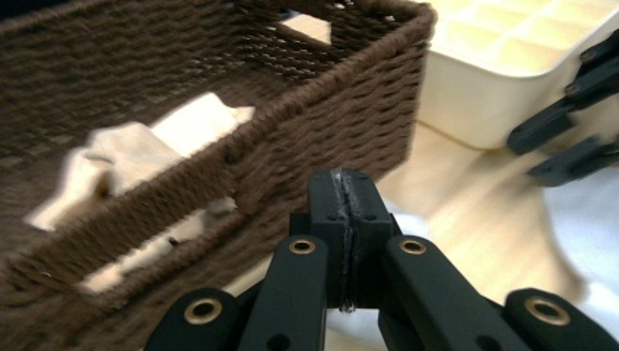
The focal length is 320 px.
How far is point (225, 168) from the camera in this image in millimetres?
146

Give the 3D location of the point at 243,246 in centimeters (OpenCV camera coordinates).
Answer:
(-4.2, 4.4, 19.9)

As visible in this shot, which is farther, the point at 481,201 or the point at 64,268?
the point at 481,201

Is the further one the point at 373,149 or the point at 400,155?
the point at 400,155

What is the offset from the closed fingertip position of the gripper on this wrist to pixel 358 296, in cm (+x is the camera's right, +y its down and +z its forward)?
(0.3, 2.5, -2.9)

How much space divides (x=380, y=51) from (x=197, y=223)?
134 mm

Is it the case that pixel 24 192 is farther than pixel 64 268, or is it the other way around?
pixel 24 192

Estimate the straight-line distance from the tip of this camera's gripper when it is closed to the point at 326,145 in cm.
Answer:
7.9

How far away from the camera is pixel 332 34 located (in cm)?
25.9

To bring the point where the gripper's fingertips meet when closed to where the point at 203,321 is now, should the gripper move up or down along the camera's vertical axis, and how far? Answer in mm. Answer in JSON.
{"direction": "down", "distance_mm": 18}

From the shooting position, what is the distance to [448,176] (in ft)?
0.837

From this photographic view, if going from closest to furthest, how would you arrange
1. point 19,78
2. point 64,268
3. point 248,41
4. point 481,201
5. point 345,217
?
point 345,217, point 64,268, point 481,201, point 19,78, point 248,41

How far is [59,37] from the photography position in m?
0.285

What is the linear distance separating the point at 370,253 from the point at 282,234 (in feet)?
0.453

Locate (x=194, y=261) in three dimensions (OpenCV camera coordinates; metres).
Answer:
(-0.065, 0.048, 0.180)

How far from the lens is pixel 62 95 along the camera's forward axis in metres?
0.311

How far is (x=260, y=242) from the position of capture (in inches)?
8.12

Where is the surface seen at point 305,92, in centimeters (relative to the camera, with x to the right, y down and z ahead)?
(-0.2, -4.0, 15.2)

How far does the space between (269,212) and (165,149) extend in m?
0.113

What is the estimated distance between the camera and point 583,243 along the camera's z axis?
0.206 metres

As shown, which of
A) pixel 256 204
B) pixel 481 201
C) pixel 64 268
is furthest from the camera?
pixel 481 201

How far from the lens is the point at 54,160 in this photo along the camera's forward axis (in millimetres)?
322

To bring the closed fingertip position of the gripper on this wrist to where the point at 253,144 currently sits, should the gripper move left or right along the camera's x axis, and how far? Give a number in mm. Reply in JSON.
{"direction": "left", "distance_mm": 36}

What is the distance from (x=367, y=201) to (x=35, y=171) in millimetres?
363

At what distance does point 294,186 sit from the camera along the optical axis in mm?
196

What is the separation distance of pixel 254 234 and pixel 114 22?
10.34 inches

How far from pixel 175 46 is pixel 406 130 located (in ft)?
0.886
